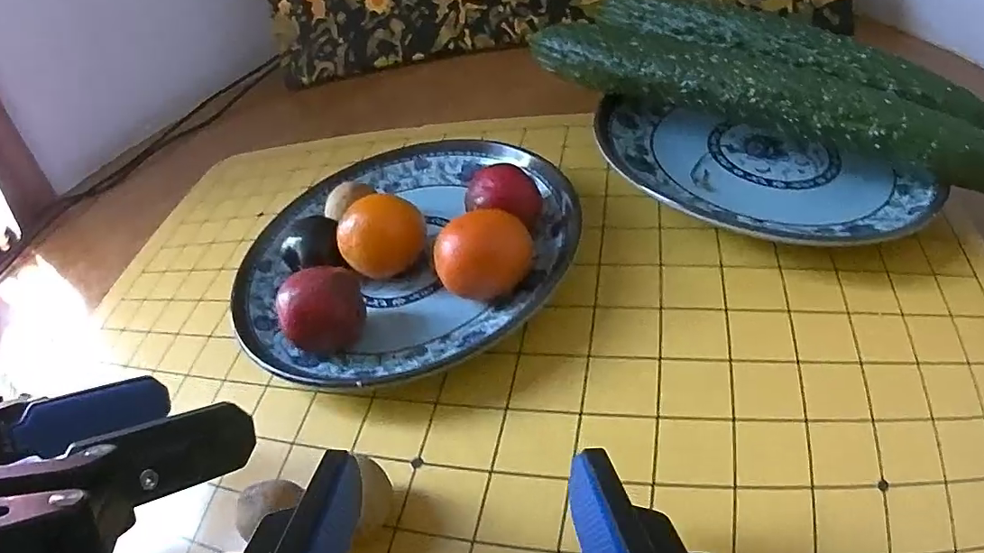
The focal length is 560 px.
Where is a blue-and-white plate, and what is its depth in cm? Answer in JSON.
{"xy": [419, 330], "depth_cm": 19.8}
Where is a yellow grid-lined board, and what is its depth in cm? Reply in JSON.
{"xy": [850, 416], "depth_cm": 13.9}
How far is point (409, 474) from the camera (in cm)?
16.4
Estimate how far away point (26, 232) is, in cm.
42.5
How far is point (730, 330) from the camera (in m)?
0.172
